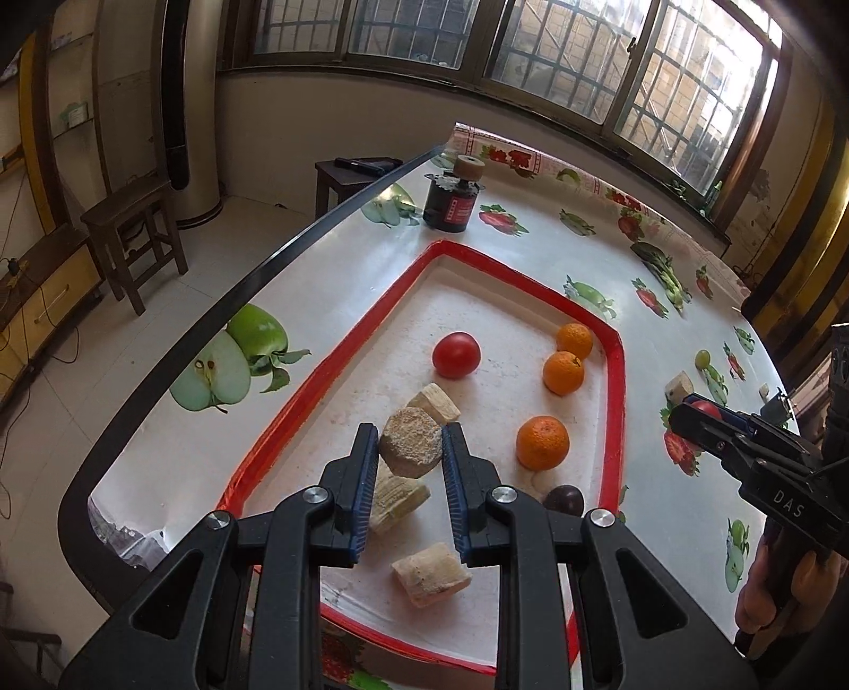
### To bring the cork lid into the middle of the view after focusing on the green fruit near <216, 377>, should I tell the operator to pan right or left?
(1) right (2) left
(1) right

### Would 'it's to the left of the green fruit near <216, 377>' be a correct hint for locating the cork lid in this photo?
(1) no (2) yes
(1) no

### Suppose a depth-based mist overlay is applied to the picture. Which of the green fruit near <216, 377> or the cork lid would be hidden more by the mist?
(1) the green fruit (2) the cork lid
(2) the cork lid

